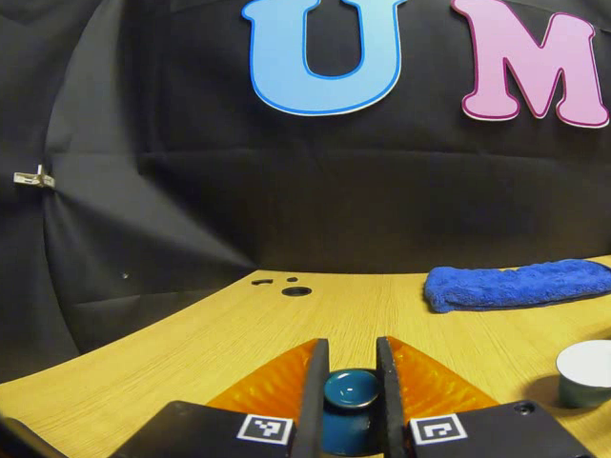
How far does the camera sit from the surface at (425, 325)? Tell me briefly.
It's about 0.360 m away.
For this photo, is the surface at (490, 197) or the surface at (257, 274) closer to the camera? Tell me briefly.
The surface at (490, 197) is closest.
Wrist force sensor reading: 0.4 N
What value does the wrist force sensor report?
The wrist force sensor reports 0.4 N.
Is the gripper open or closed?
Partly open, around an object.
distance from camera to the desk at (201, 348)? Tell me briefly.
Around 0.313 m.
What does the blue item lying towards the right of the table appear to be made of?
It appears to be made of a soft, fluffy fabric.
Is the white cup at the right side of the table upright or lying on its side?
The white cup is upright.
